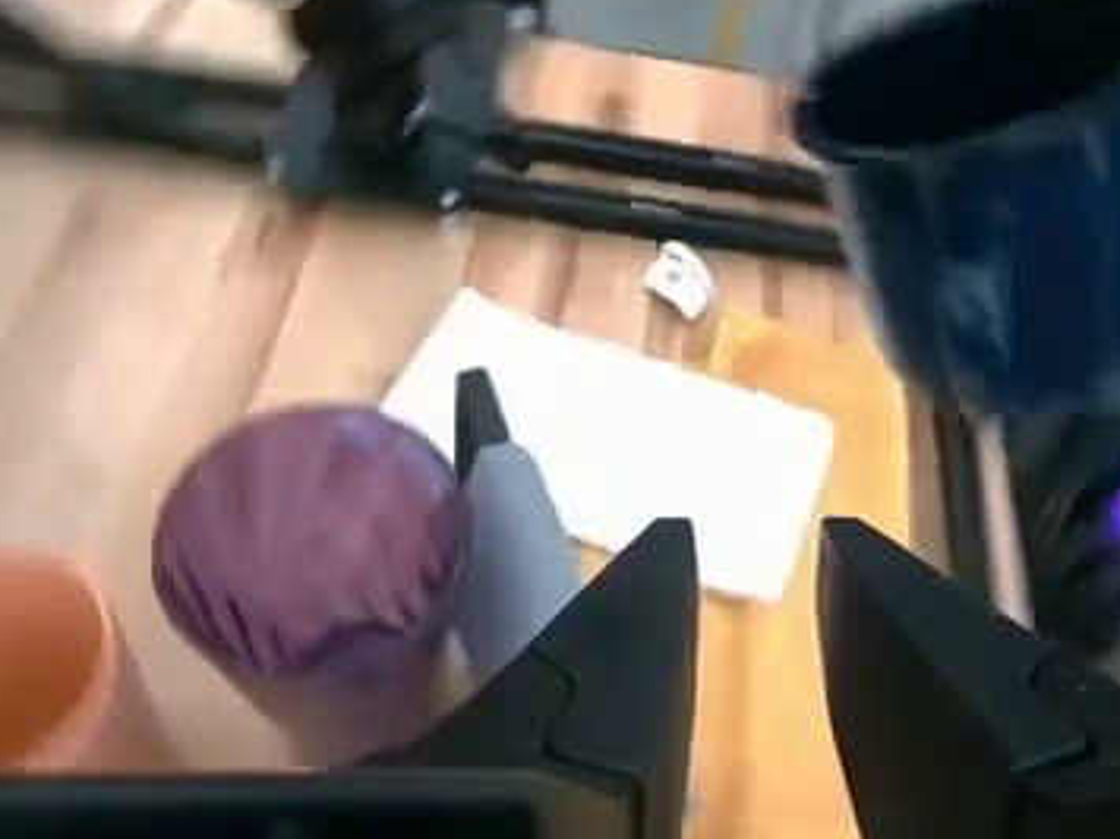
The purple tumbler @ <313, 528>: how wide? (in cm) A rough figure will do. 11 cm
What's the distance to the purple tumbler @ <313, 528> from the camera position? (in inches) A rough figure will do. I'd say 12 in.
